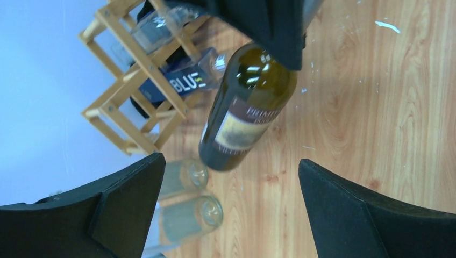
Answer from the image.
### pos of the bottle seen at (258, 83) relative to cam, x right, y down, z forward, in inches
1.0, -1.7, 8.3

